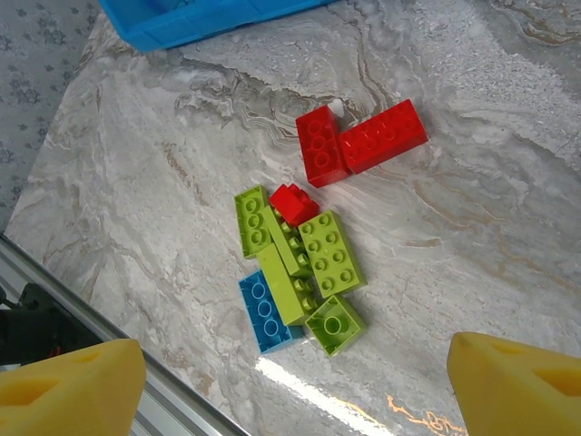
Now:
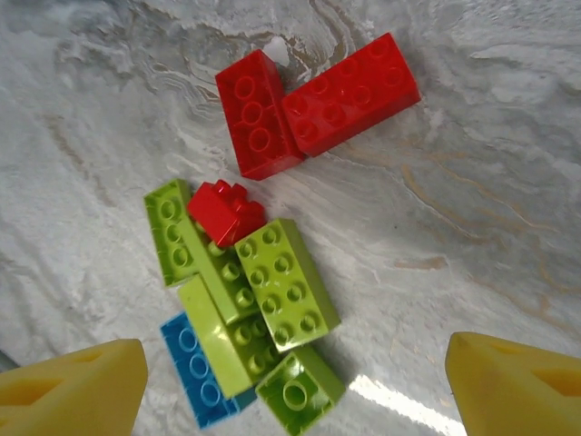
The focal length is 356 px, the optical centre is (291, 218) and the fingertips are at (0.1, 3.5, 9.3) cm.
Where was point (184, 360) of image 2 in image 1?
[254, 305]
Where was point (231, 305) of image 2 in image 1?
[294, 262]
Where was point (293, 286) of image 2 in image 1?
[337, 251]
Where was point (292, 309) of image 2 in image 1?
[335, 267]
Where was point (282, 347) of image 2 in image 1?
[326, 293]
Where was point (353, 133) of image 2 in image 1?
[383, 158]
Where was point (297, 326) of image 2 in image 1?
[338, 278]
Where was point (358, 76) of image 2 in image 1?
[388, 123]
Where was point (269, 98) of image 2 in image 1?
[330, 134]
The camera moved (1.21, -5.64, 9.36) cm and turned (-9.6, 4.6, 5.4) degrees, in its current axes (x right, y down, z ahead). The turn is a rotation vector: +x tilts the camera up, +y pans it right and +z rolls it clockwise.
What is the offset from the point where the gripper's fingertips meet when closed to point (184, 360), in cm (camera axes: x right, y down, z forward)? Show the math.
In image 1: (254, 305)
Lens distortion: small
With the camera's turn undone = (254, 305) rotated by (9.6, -4.6, -5.4) degrees = (232, 249)
Parallax in y = 249 - 360 = -111 px
Pixels from centre = 249 - 218 = 31 px
Depth = (focal length * move down - pixels from centre * move ahead) / parallax = (356 * (-5.64) - 31 * 9.36) / (-111) = (-2007.84 - 290.16) / (-111) = -2298 / (-111) = 20.7 cm
Right of the camera = (x - centre x) * depth / focal length = (184 - 291) * 20.7 / 356 = -6.2 cm
Down from the camera = (y - centre y) * depth / focal length = (360 - 218) * 20.7 / 356 = 8.3 cm
Offset = (right, down, depth) - fingertips = (-6.2, 8.3, 20.7) - (0.1, 3.5, 9.3) = (-6.3, 4.8, 11.4) cm
Would the fingertips close on that exact spot? no
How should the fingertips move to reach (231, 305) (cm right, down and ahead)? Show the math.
In image 1: (294, 262)
Lens distortion: small
With the camera's turn undone = (294, 262) rotated by (9.6, -4.6, -5.4) degrees = (267, 203)
Parallax in y = 203 - 305 = -102 px
Pixels from centre = 203 - 218 = -15 px
Depth = (focal length * move down - pixels from centre * move ahead) / parallax = (356 * (-5.64) - (-15) * 9.36) / (-102) = (-2007.84 - (-140.4)) / (-102) = -1867.44 / (-102) = 18.3 cm
Right of the camera = (x - centre x) * depth / focal length = (231 - 291) * 18.3 / 356 = -3.1 cm
Down from the camera = (y - centre y) * depth / focal length = (305 - 218) * 18.3 / 356 = 4.5 cm
Offset = (right, down, depth) - fingertips = (-3.1, 4.5, 18.3) - (0.1, 3.5, 9.3) = (-3.2, 1.0, 9.0) cm
Would the fingertips close on that exact spot? no
